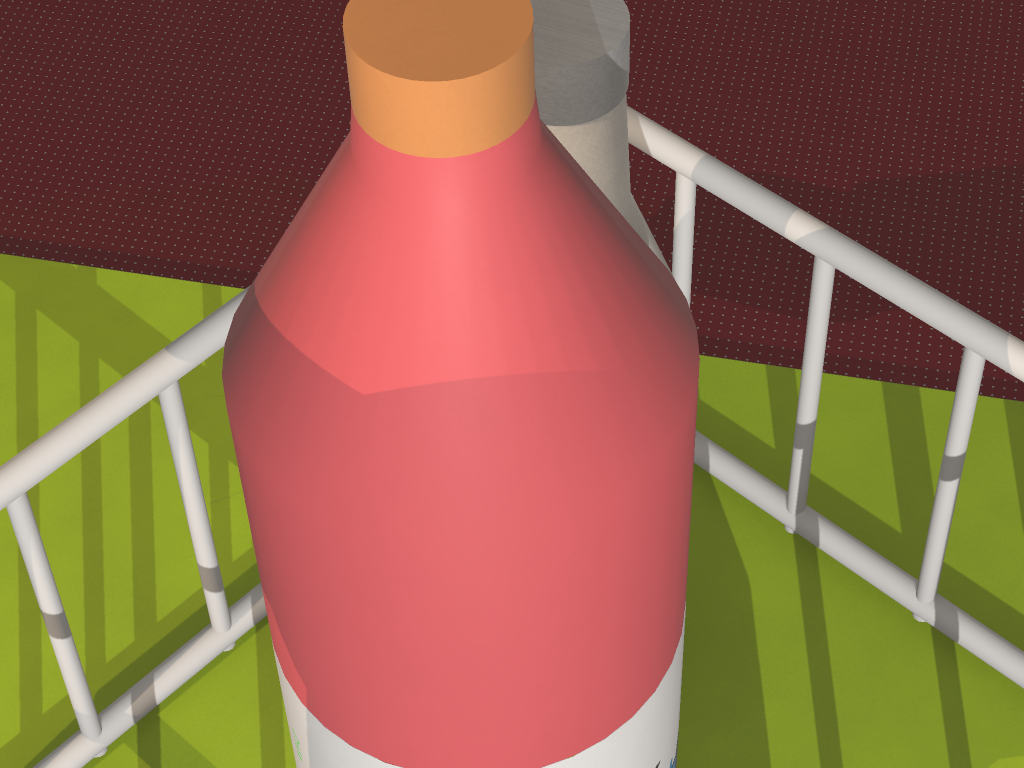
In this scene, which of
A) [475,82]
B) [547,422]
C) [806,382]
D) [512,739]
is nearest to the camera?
[475,82]

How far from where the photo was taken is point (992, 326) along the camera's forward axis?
541mm

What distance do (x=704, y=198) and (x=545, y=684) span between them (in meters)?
1.342

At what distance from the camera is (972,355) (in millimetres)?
547

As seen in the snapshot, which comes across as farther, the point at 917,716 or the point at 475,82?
the point at 917,716

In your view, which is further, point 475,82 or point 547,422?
point 547,422

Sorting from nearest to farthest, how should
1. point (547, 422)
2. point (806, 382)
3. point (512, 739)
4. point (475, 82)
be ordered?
point (475, 82), point (547, 422), point (512, 739), point (806, 382)

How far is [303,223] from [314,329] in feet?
0.064

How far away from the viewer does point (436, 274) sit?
352mm

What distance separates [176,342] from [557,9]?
0.468 feet

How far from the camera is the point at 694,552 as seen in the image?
654 millimetres

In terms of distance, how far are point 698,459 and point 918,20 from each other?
127.3cm

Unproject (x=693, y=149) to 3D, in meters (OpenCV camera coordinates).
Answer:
(0.049, -0.064, 0.586)

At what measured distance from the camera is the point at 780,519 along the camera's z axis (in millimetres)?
654

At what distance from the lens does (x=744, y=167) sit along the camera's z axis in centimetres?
174.7

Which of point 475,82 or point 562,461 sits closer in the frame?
point 475,82

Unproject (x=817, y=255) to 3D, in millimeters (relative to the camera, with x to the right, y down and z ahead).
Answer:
(80, -34, 566)

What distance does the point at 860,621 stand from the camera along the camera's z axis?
636 mm

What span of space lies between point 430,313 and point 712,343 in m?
1.279

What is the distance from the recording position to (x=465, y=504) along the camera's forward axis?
36.7 cm

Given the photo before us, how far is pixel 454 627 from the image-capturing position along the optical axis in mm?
389

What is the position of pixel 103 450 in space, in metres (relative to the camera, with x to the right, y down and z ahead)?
(-0.130, 0.021, 0.687)

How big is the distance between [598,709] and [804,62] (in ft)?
4.804
